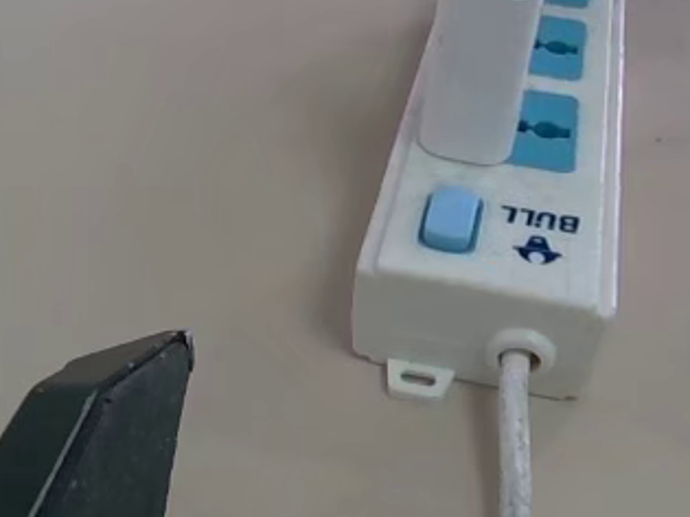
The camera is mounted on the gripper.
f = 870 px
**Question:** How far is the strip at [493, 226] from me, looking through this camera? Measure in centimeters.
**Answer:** ~19.8 cm.

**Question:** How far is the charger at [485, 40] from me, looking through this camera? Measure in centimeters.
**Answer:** ~19.1 cm.

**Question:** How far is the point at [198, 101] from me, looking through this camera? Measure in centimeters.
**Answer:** ~28.4 cm.

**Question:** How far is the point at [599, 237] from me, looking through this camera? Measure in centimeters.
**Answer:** ~19.6 cm.

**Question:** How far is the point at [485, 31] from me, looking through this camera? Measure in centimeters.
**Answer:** ~19.0 cm.

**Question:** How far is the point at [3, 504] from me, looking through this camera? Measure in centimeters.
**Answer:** ~6.6 cm.

